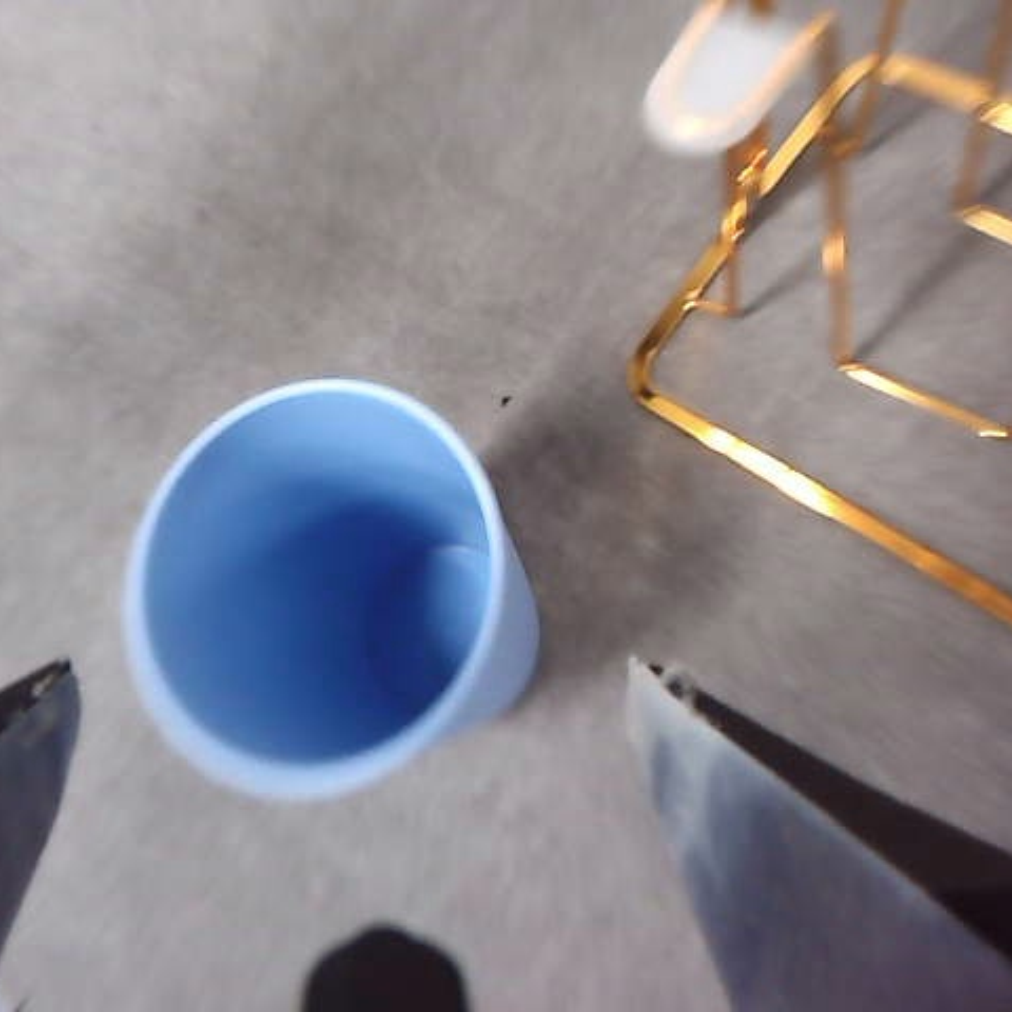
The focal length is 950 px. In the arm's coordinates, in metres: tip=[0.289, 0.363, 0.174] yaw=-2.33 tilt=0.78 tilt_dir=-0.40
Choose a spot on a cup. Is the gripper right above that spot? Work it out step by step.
Cup: pixel (329, 612)
Spot straight below the gripper: (458, 726)
Error right in the picture ≈ -0.056 m
Error up in the picture ≈ 0.042 m
Picture right, in the arm's axes = (cos(yaw), sin(yaw)) = (cos(-2.33), sin(-2.33)) = (-0.688, -0.725)
Picture up, in the arm's axes = (-sin(yaw), cos(yaw)) = (0.725, -0.688)
Move = error right * picture right + error up * picture up = -0.056 * (-0.688, -0.725) + 0.042 * (0.725, -0.688) = (0.069, 0.012) m
New position = tip + move = (0.289, 0.363) + (0.069, 0.012) = (0.358, 0.375) m
Length of the move = sqrt(0.069^2 + 0.012^2) = 0.070 m
Lined up (within 0.02 m)? 0.070 >= 0.02, so no
